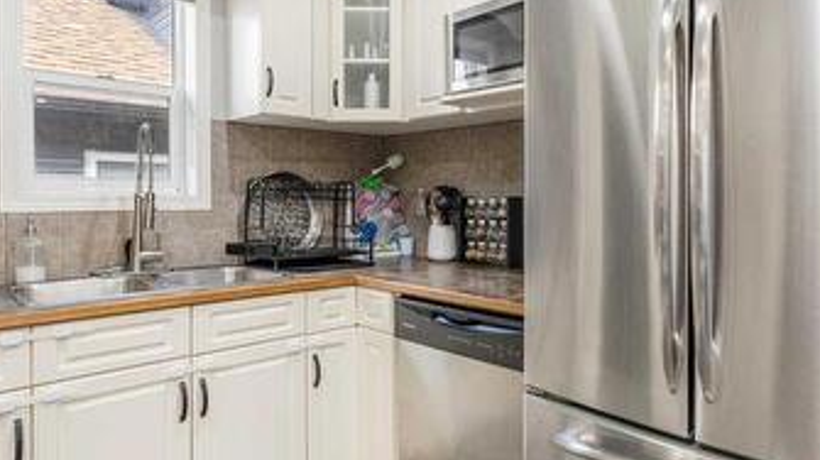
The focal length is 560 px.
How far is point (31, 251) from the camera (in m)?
1.858
